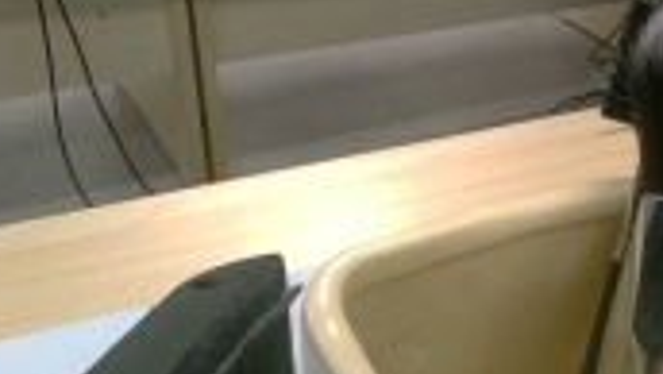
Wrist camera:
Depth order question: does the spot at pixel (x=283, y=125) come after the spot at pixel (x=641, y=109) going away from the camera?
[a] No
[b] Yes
[b] Yes
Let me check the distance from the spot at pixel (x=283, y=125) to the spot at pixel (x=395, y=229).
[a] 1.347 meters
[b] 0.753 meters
[a] 1.347 meters
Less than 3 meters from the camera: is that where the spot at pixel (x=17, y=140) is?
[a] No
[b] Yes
[b] Yes
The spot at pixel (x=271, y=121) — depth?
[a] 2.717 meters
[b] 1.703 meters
[b] 1.703 meters
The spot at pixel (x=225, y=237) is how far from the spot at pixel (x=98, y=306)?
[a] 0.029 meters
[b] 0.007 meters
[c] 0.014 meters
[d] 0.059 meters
[d] 0.059 meters
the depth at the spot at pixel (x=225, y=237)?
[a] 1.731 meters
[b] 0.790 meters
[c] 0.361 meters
[c] 0.361 meters
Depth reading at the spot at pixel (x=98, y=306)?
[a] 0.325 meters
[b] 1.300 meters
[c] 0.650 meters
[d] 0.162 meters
[a] 0.325 meters
